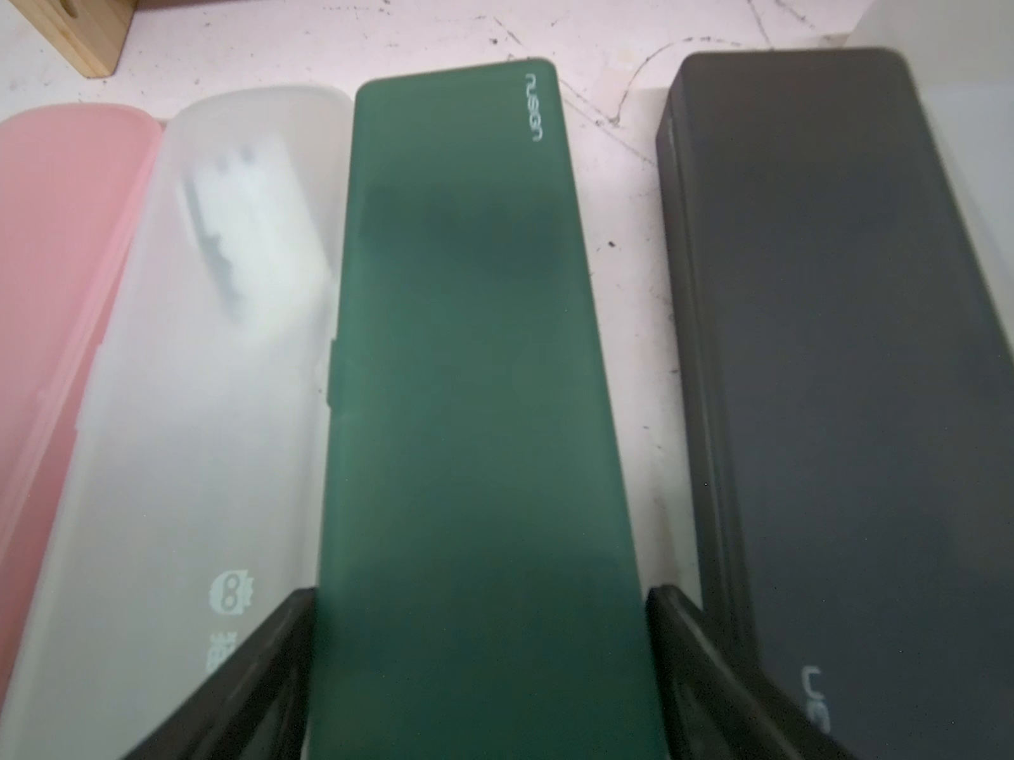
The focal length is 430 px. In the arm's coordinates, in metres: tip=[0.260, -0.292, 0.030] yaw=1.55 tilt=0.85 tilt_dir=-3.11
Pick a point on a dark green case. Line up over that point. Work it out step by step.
Dark green case: pixel (463, 362)
Spot straight below the gripper: (484, 610)
Error right in the picture ≈ -0.004 m
Error up in the picture ≈ 0.053 m
Picture right, in the arm's axes = (cos(yaw), sin(yaw)) = (cos(1.55), sin(1.55)) = (0.021, 1.000)
Picture up, in the arm's axes = (-sin(yaw), cos(yaw)) = (-1.000, 0.021)
Move = error right * picture right + error up * picture up = -0.004 * (0.021, 1.000) + 0.053 * (-1.000, 0.021) = (-0.053, -0.003) m
New position = tip + move = (0.260, -0.292) + (-0.053, -0.003) = (0.207, -0.295) m
Length of the move = sqrt((-0.053)^2 + (-0.003)^2) = 0.053 m
Lined up to begin with (within 0.02 m)? 0.053 >= 0.02, so no
